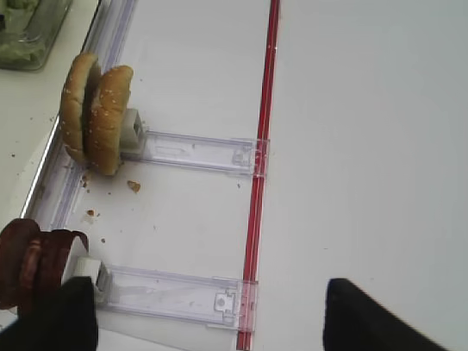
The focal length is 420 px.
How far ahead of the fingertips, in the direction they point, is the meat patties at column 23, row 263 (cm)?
Approximately 14.1cm
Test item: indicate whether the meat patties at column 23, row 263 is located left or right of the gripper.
Left
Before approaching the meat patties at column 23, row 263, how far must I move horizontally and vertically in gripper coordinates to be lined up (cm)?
Left: 12.1cm, down: 6.9cm
